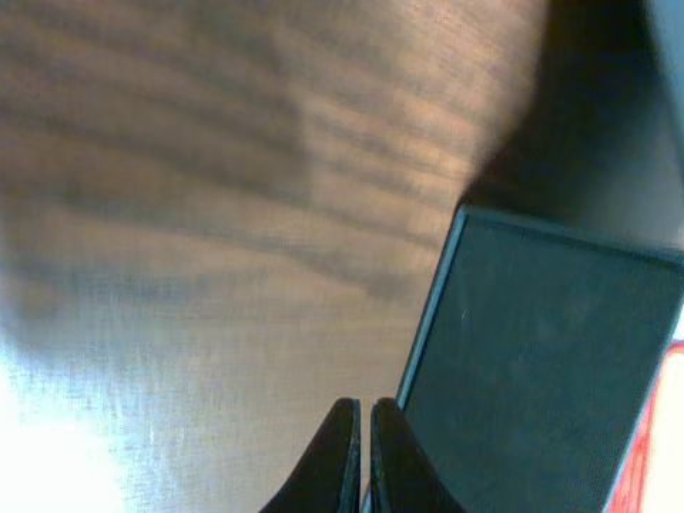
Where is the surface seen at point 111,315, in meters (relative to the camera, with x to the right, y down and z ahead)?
(-0.058, 0.015, 0.119)

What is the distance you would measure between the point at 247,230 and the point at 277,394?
2.21 inches

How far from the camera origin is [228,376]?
0.463 ft

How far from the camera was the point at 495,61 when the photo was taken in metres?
0.166

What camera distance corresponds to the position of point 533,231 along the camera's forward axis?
5.80 inches

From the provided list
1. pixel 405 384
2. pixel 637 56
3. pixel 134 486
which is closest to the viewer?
pixel 134 486

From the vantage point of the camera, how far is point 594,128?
8.22 inches

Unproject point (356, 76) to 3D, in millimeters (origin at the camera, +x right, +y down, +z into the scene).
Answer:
(5, -54, 138)

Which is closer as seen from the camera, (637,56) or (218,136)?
(218,136)

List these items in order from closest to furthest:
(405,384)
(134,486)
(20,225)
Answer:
(20,225) < (134,486) < (405,384)

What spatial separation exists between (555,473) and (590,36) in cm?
17.3

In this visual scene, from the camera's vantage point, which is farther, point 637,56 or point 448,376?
point 637,56

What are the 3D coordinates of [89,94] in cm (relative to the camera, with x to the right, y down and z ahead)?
(-5.6, -3.6, 10.5)

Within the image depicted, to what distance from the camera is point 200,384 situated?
13.7 centimetres

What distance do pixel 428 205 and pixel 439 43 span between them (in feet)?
0.178

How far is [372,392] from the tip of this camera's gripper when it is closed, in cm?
8.2

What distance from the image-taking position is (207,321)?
13.3 centimetres

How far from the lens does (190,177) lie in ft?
0.395

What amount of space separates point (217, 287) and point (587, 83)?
0.585ft

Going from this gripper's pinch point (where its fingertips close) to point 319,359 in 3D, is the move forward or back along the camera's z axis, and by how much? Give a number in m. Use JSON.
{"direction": "forward", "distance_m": 0.063}

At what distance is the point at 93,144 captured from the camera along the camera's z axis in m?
0.107

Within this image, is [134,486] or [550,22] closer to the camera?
[134,486]

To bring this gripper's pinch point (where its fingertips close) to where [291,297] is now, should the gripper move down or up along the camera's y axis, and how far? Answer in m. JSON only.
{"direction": "up", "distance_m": 0.021}

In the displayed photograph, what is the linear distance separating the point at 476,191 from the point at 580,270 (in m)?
0.056

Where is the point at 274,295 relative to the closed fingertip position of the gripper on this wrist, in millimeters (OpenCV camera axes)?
(-24, -22, 47)

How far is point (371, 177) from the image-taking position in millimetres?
150

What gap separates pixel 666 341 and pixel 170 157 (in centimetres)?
13.3
